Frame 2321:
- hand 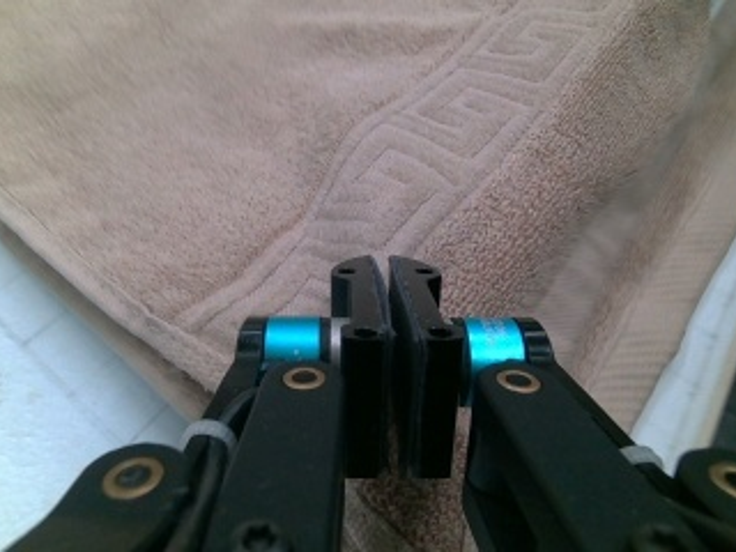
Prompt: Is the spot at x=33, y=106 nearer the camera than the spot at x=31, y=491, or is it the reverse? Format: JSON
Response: {"value": "spot at x=31, y=491"}

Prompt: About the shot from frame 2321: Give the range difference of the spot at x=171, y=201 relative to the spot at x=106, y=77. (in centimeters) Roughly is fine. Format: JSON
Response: {"value_cm": -3}

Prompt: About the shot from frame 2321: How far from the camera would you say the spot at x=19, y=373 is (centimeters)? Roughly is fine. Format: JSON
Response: {"value_cm": 14}

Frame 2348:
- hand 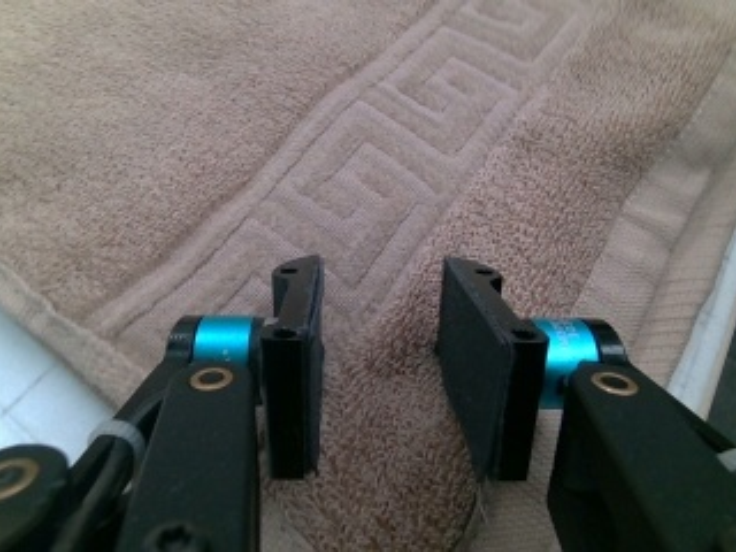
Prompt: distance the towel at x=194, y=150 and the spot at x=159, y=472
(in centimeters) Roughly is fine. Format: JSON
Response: {"value_cm": 11}

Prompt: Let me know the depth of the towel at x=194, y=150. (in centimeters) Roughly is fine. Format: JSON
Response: {"value_cm": 14}

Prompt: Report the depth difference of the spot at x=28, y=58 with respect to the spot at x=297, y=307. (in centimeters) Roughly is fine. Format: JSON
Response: {"value_cm": 7}

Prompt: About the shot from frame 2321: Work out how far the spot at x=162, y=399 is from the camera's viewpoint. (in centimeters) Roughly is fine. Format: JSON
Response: {"value_cm": 13}

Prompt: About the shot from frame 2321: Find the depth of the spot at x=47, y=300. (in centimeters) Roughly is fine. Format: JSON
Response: {"value_cm": 15}

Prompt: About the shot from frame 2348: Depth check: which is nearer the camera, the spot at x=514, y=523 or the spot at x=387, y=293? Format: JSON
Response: {"value": "spot at x=514, y=523"}

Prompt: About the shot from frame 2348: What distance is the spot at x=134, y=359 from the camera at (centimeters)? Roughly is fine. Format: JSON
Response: {"value_cm": 11}

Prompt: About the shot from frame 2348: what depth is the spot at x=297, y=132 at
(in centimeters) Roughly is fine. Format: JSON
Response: {"value_cm": 15}

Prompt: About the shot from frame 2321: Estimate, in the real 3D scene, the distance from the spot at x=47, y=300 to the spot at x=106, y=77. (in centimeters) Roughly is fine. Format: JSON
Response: {"value_cm": 10}

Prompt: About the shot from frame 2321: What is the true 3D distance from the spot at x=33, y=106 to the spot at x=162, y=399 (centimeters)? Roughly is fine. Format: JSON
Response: {"value_cm": 14}

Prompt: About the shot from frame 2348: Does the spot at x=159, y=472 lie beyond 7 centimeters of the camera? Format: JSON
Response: {"value": false}

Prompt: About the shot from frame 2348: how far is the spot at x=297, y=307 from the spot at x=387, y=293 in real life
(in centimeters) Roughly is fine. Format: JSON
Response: {"value_cm": 5}

